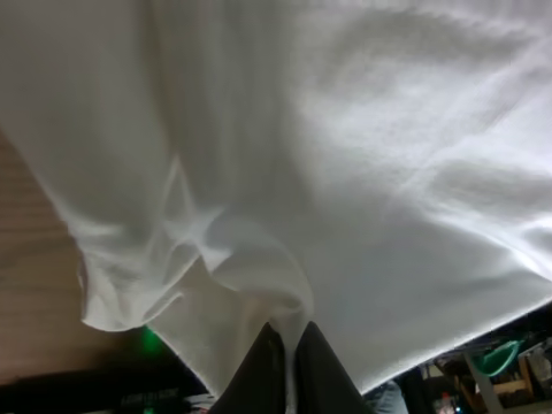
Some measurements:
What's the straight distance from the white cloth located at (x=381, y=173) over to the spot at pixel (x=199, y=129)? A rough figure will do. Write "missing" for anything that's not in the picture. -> 69 millimetres
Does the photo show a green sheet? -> no
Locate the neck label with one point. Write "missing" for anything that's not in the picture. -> missing
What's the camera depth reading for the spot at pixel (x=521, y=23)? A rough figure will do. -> 112 millimetres
